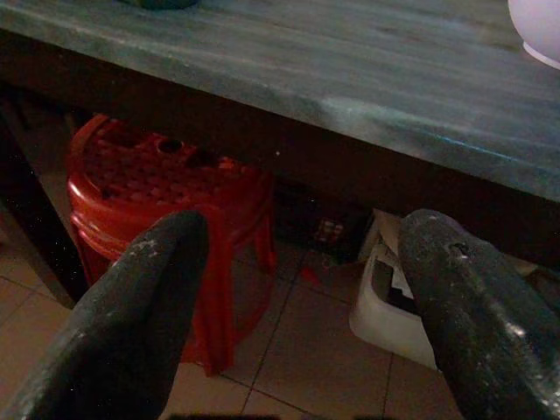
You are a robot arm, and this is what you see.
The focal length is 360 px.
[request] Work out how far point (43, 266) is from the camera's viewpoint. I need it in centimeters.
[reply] Approx. 63.1 centimeters.
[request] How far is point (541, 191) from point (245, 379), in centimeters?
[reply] Approx. 70.8 centimeters.
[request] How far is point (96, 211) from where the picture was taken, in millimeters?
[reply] Approx. 439 millimeters.
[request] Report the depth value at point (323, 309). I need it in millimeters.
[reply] Approx. 857 millimeters.
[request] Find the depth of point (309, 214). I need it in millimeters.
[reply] Approx. 890 millimeters.
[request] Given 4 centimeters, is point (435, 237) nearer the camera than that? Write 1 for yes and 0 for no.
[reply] 0
